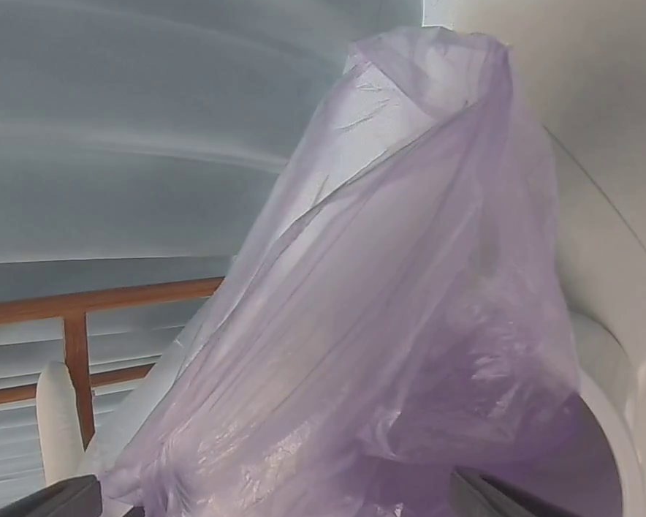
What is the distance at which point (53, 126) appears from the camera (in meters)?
0.282

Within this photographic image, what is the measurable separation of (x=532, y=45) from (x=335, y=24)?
21.1 centimetres

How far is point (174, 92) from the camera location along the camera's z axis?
13.94 inches

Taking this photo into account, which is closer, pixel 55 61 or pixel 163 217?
pixel 55 61

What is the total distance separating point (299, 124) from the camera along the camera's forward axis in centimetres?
46.5

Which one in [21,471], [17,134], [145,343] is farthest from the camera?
[21,471]

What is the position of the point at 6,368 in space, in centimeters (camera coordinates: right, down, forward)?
(-57.1, 19.1, 52.7)

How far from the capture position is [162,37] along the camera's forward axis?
1.099 feet

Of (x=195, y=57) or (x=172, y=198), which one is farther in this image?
(x=172, y=198)

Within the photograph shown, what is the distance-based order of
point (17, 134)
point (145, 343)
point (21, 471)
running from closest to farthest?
1. point (17, 134)
2. point (145, 343)
3. point (21, 471)

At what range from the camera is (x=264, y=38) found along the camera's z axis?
0.405 m

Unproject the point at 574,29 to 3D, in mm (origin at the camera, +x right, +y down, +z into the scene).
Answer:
(260, -235, 322)

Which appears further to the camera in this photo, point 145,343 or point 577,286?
point 145,343

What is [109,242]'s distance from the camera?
17.35 inches

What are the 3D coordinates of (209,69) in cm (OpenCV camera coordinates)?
(-11.7, -20.5, 37.4)

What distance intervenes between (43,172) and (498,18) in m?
0.552

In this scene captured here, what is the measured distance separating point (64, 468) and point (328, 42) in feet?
1.752

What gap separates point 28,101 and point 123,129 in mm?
93

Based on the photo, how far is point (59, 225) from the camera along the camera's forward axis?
0.393 m

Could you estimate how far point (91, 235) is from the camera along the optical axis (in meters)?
0.423

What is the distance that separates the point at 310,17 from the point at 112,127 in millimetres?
222

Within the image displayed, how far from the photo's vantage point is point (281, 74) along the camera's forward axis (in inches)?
17.05

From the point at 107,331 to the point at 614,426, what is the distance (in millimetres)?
733
